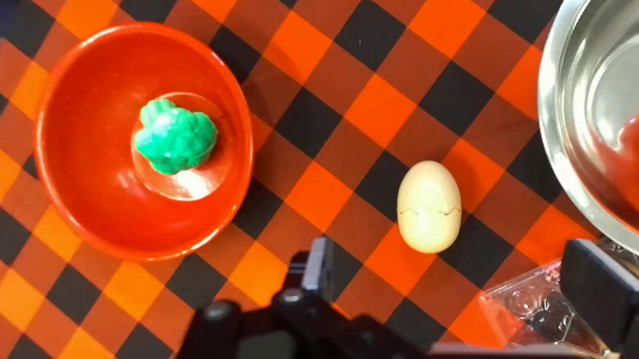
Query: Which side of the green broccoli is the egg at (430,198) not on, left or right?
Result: Left.
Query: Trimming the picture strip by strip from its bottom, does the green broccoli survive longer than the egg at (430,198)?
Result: Yes.
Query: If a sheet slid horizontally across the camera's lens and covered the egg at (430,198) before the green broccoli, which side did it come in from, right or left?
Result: Right.
